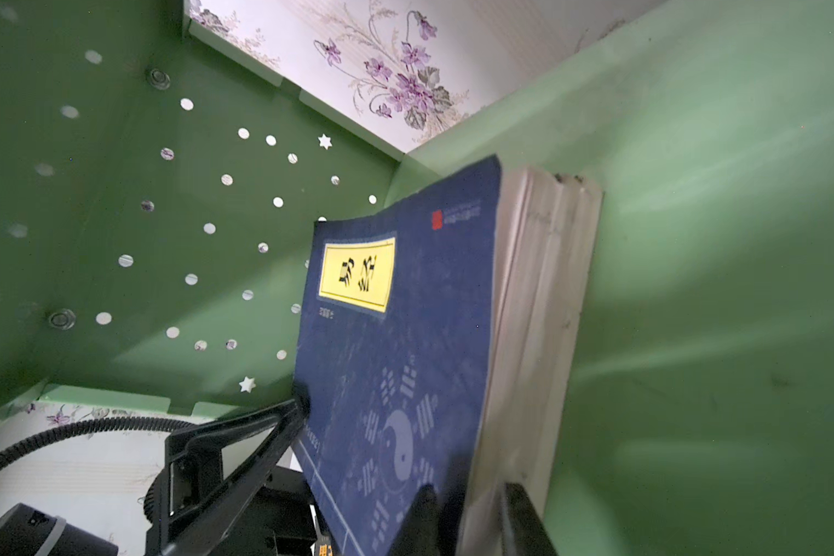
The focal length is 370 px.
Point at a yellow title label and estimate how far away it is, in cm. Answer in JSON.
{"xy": [355, 265], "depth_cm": 19.0}
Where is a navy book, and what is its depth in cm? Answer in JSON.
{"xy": [392, 359], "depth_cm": 13.8}
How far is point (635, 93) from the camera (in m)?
0.114
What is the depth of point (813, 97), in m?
0.079
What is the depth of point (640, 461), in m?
0.096
